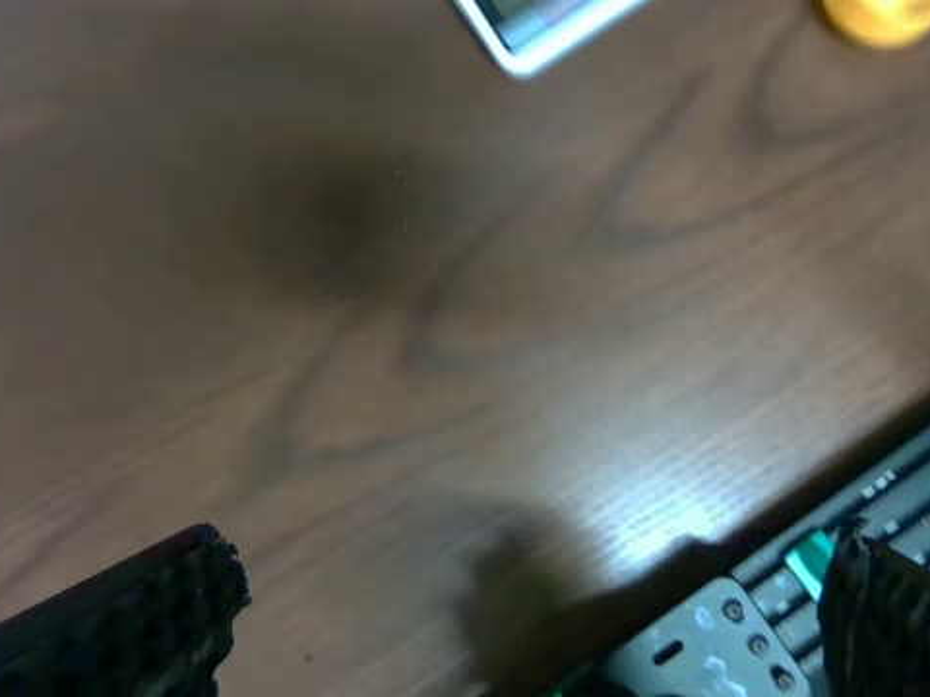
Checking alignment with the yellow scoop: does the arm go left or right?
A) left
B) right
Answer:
B
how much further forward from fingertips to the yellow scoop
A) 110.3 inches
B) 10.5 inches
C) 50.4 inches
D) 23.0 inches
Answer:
B
